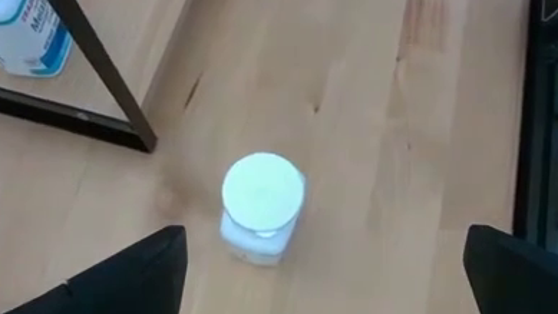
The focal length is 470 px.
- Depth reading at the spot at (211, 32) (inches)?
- About 13.8 inches
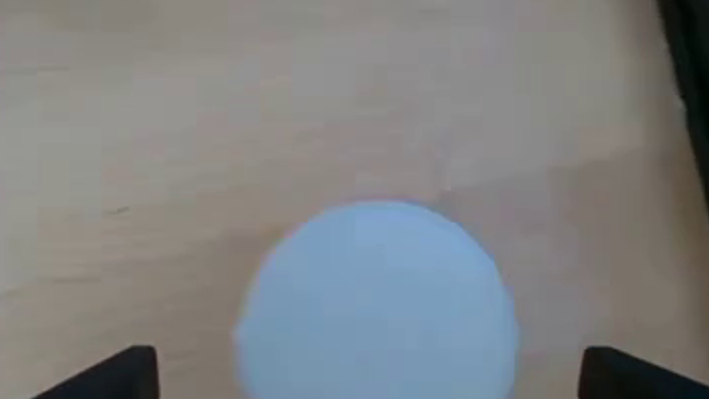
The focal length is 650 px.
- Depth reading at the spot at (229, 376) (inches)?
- About 6.2 inches
